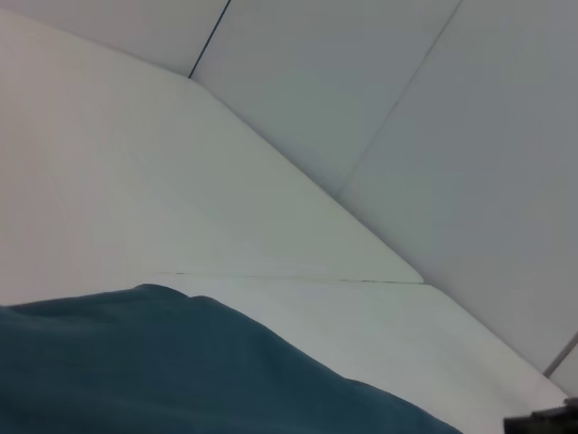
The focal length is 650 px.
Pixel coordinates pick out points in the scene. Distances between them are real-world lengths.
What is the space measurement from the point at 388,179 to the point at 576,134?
259 mm

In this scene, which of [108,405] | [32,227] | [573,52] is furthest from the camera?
[573,52]

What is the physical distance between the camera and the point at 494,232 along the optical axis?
0.85 meters

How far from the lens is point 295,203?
86.4 cm

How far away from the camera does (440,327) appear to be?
2.431ft

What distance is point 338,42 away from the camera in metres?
1.01

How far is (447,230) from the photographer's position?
2.907ft

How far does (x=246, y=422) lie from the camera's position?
0.38m

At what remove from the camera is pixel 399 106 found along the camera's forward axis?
0.94 metres

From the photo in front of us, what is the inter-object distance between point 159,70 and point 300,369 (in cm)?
75.7

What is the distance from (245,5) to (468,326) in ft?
2.19

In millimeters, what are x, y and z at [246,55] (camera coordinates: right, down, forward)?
(-73, -280, 1124)

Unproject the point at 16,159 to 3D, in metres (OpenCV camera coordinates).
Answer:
(-0.219, -0.046, 0.526)

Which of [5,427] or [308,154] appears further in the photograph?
[308,154]

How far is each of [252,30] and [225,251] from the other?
2.087ft

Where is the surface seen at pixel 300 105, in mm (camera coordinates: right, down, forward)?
(18, -182, 1053)

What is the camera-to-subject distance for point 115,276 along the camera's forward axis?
0.45 meters

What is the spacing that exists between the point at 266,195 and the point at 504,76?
0.35 m

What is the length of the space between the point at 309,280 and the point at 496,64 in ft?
1.39

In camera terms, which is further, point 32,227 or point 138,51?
point 138,51

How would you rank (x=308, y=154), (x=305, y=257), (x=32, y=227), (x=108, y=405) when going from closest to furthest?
(x=108, y=405), (x=32, y=227), (x=305, y=257), (x=308, y=154)

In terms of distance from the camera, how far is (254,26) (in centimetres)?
111.7

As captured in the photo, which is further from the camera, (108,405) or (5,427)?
(108,405)
